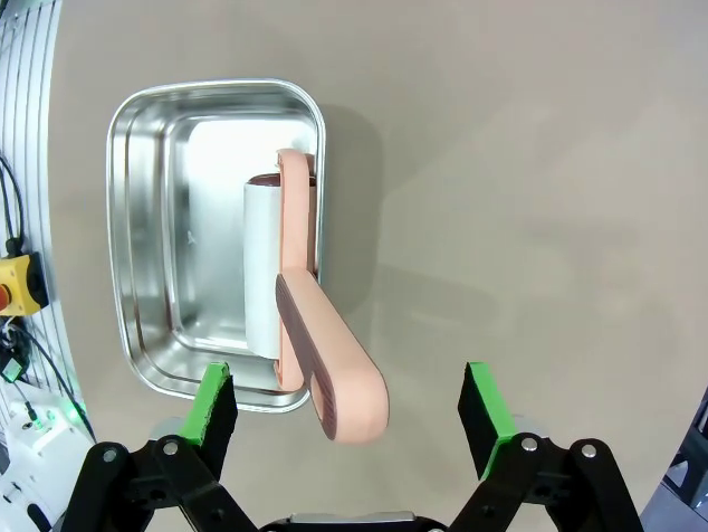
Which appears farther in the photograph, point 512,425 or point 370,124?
point 370,124

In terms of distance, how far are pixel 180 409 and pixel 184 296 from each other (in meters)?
0.105

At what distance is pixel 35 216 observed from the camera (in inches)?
16.97

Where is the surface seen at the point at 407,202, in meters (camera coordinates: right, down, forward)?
(0.033, -0.039, 0.248)

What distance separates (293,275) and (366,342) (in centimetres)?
11.3

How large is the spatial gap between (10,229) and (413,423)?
0.583 m

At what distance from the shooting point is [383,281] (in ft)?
0.859

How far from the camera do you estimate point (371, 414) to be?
102mm

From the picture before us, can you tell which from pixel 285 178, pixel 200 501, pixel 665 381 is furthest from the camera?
pixel 665 381

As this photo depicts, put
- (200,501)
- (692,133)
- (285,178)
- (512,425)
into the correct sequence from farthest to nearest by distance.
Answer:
(692,133)
(285,178)
(512,425)
(200,501)

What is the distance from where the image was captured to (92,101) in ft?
0.799

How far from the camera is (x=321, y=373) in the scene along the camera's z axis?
0.115 meters

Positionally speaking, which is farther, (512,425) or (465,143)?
(465,143)

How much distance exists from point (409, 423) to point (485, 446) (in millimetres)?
200

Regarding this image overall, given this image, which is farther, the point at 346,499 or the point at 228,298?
the point at 346,499

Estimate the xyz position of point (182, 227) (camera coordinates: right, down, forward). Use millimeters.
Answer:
(-118, -27, 262)

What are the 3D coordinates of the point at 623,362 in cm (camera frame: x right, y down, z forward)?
(21.2, 7.5, 26.3)

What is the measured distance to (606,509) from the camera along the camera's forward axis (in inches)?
2.52

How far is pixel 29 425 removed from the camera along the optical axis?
18.86 inches

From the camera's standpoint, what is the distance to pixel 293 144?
9.53 inches

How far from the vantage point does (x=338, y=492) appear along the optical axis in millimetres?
315

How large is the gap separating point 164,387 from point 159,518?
257 millimetres

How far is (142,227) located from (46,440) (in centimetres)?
49.4
